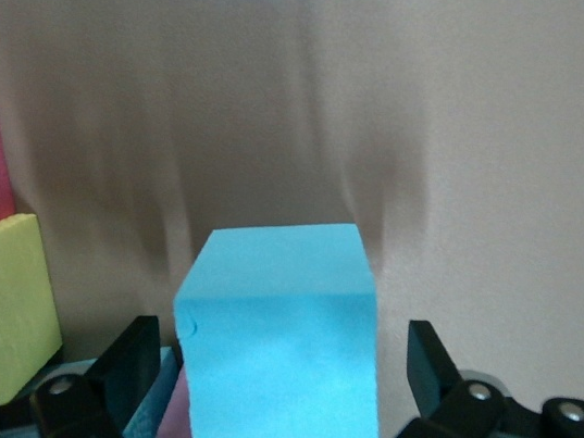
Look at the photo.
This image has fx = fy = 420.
The yellowish block at [9, 324]: nearer than 6.3 centimeters to the end effector's fingertips? Reply YES or NO.
=> NO.
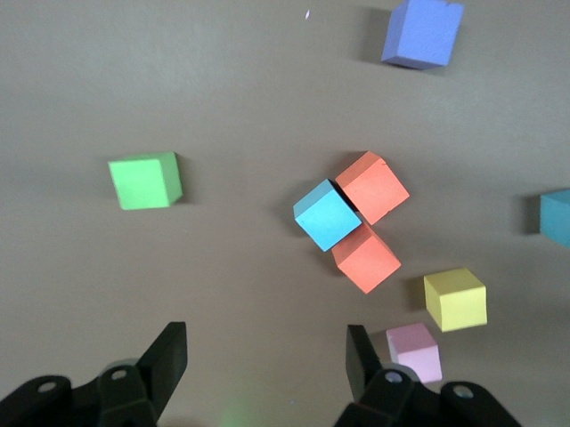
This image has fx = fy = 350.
The orange block at [369, 182]: nearer than 21 centimeters to the end effector's fingertips? Reply YES or NO.
=> NO.
